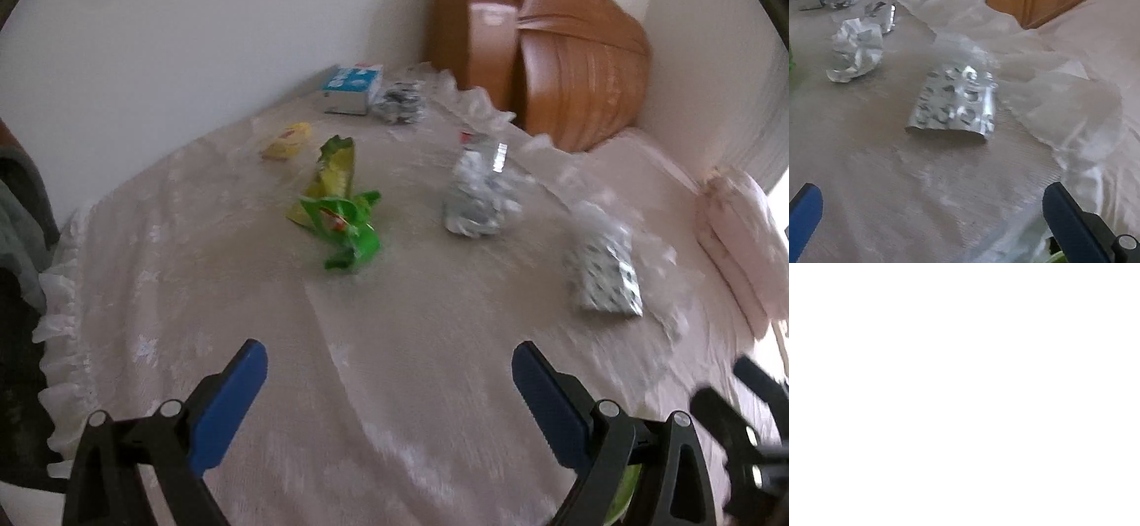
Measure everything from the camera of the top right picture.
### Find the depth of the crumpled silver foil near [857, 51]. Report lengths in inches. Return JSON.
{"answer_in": 12.0}

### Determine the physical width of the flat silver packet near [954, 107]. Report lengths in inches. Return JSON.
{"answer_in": 2.8}

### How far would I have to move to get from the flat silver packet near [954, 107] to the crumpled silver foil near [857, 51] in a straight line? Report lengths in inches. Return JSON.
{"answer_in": 5.8}

